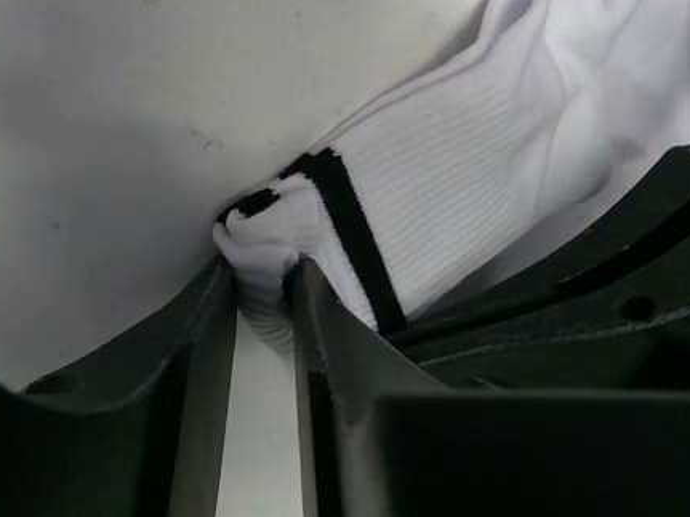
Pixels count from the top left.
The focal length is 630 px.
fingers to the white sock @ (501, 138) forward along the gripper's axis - 4.4 cm
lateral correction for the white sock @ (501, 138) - Right
